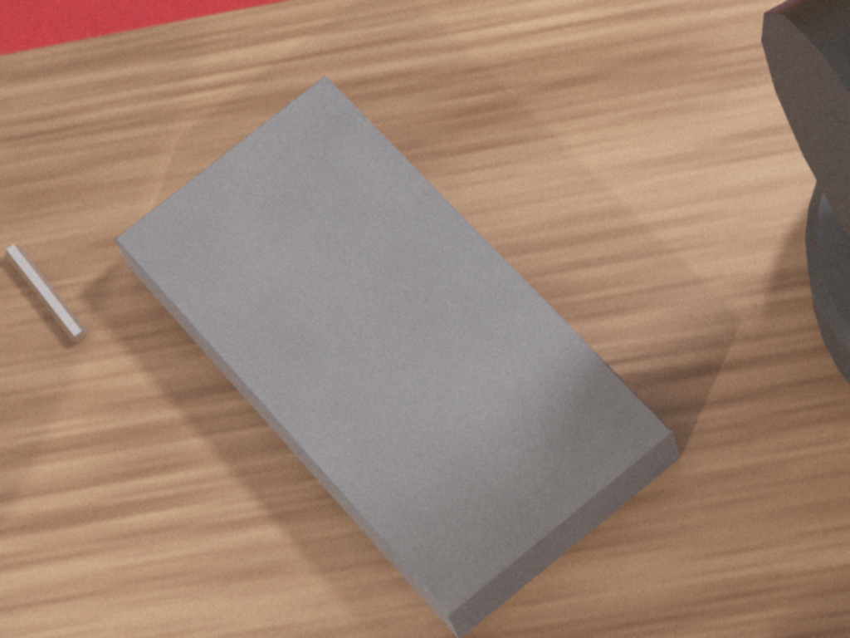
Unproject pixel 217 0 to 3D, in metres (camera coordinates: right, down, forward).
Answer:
(-0.148, -0.227, 2.172)

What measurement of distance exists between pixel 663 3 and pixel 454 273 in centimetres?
13.3

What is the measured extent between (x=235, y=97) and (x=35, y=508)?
16.4 centimetres

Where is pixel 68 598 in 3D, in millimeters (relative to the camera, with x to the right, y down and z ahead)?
(-116, 91, 989)

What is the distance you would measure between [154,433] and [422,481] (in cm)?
10.3

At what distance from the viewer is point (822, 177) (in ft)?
2.980

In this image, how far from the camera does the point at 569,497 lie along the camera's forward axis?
3.113ft

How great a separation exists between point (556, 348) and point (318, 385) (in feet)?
0.256

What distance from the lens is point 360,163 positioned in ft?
3.339

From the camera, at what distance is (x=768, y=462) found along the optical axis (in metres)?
0.966

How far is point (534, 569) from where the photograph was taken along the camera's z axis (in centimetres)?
95.7

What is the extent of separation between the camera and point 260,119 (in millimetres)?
1060

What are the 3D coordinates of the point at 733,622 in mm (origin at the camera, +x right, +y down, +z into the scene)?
(96, 94, 944)

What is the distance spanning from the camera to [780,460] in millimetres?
966

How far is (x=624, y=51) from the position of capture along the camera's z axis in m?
1.045

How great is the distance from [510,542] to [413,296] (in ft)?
0.308

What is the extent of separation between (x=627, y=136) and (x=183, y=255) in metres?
0.155

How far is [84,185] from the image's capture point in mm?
1060
